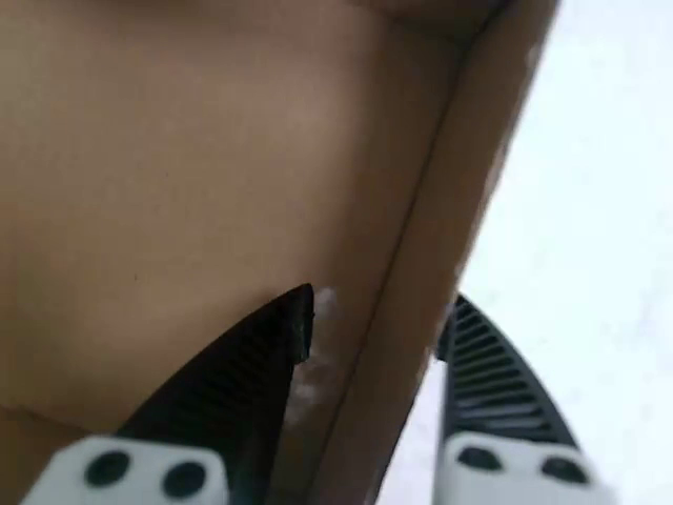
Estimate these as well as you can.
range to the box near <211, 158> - 15.6 cm
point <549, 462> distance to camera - 7.8 cm
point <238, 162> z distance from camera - 15.7 cm
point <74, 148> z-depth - 15.4 cm
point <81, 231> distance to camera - 15.8 cm
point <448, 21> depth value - 14.3 cm
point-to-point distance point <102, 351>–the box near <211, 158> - 7.6 cm
